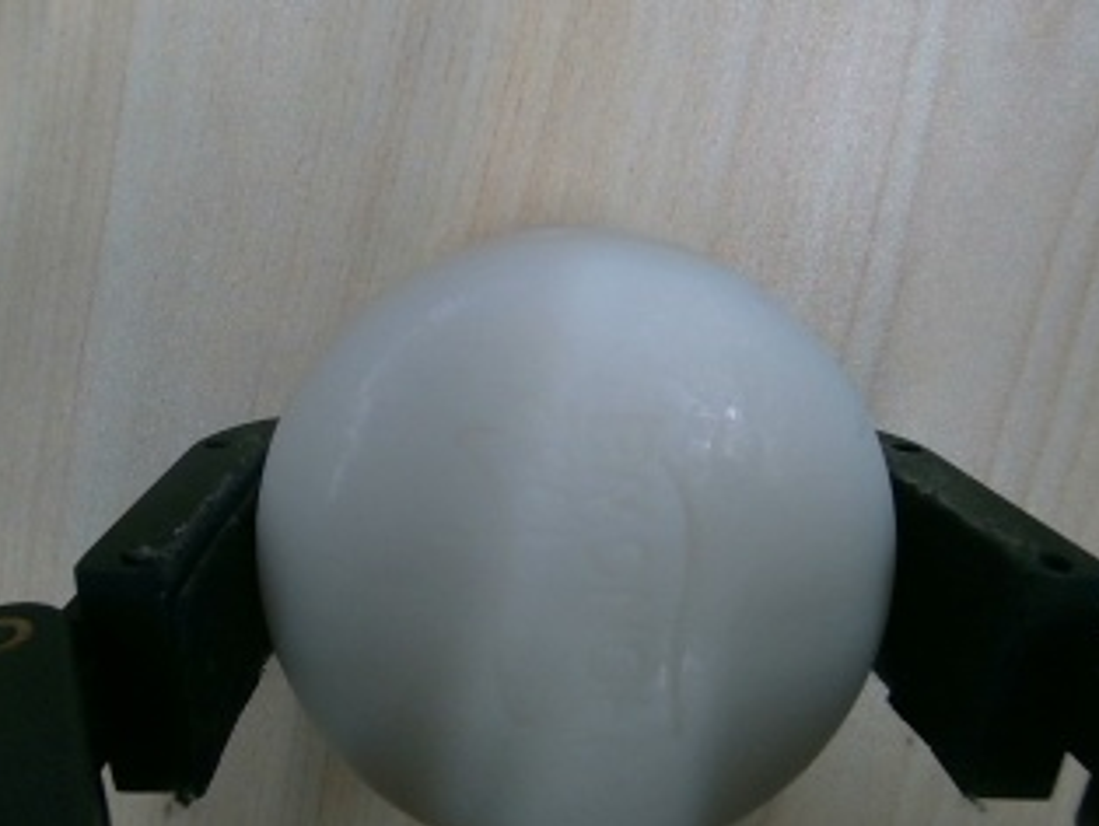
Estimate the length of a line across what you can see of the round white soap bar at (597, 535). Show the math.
Actual span: about 6.2 cm
Edges: (260, 535), (890, 535)
Apparent span = 890 - 260 = 630 px
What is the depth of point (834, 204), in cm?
10.3
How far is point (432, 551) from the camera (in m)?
0.07
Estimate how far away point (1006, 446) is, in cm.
10.6
